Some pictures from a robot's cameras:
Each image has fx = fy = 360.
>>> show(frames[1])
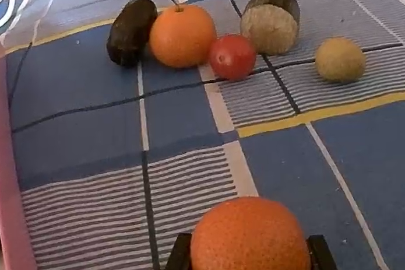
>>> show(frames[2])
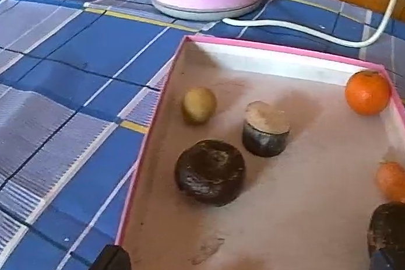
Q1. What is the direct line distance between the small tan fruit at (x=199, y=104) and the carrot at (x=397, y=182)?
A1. 148 mm.

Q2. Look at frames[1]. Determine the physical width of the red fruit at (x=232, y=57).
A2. 25 mm.

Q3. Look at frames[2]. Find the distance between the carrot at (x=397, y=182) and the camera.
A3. 227 mm.

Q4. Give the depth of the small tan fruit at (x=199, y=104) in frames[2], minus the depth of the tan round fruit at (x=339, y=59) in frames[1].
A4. 72 mm.

